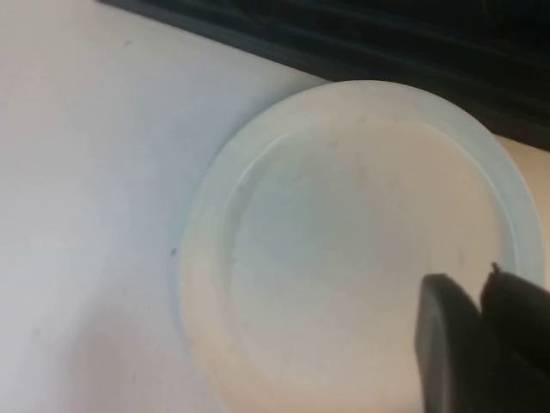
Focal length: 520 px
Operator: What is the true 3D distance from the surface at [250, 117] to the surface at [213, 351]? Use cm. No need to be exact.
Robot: Roughly 15 centimeters.
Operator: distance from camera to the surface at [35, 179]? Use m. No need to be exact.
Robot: Roughly 0.41 meters.
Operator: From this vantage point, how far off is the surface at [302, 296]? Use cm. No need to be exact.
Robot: Roughly 28 centimeters.
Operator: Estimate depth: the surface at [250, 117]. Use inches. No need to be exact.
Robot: Roughly 13 inches.
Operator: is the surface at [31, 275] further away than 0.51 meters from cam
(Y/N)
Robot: N.
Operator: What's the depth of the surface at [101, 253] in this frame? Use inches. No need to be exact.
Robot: Roughly 14 inches.
